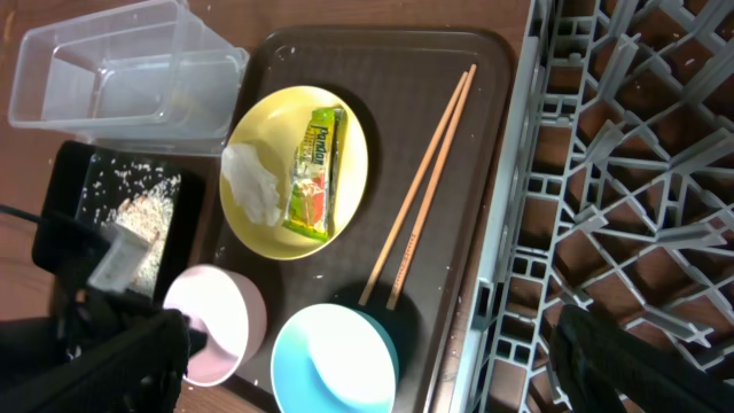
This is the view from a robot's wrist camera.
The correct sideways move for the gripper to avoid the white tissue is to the right.
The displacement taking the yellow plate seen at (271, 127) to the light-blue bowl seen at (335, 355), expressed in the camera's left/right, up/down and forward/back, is 79 mm to the right, 233 mm down and 69 mm back.
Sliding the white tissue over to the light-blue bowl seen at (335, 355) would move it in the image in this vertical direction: down.
